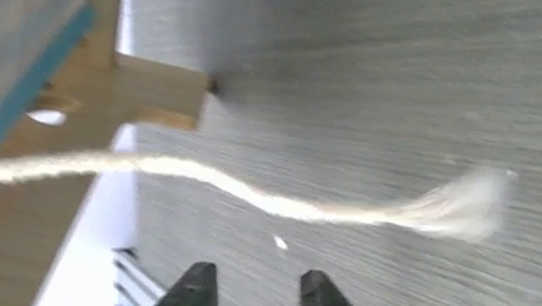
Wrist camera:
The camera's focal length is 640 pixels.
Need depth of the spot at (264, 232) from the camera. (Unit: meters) 0.444 m.
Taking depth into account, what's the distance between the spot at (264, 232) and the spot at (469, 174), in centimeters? 19.8 cm.
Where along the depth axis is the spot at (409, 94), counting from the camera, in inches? 12.1 in.
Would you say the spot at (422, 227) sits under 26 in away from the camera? Yes.
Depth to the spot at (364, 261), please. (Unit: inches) 13.5 in.
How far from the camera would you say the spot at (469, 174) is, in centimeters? 27.5 cm.
